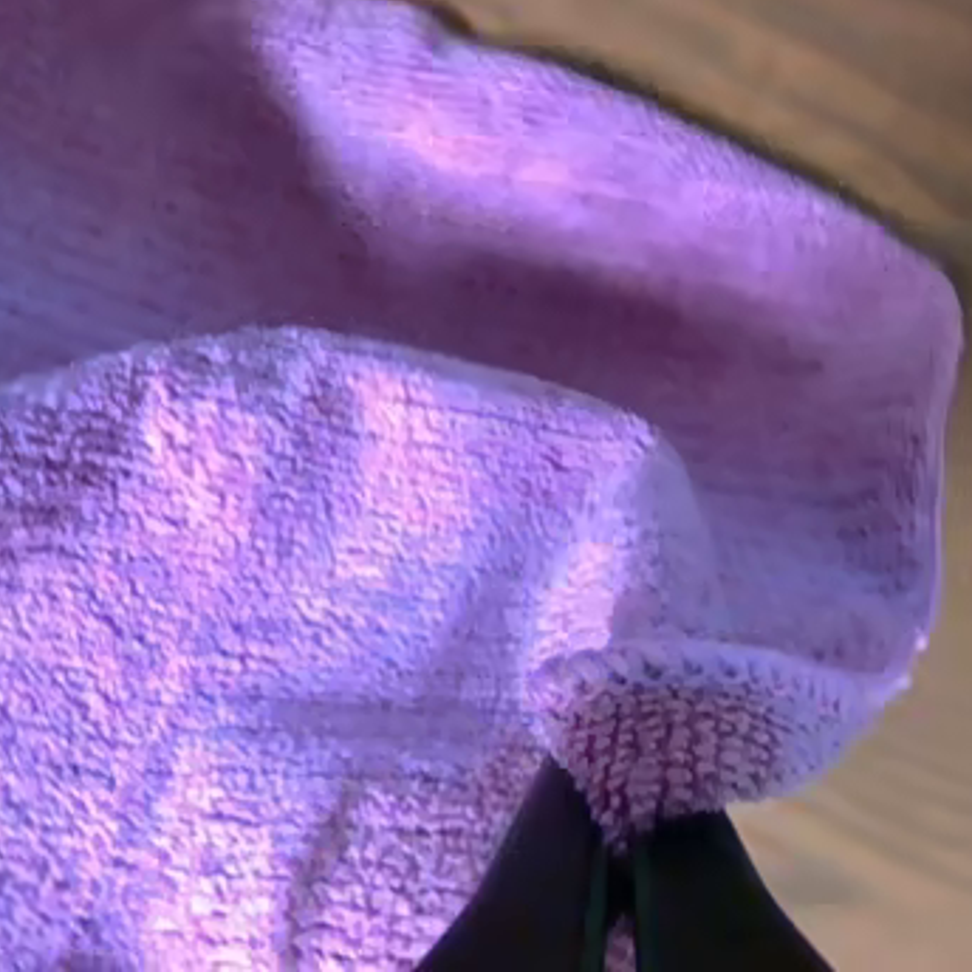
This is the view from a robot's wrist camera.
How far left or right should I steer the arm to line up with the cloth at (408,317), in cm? left 5.4
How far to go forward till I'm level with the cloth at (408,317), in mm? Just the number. 167
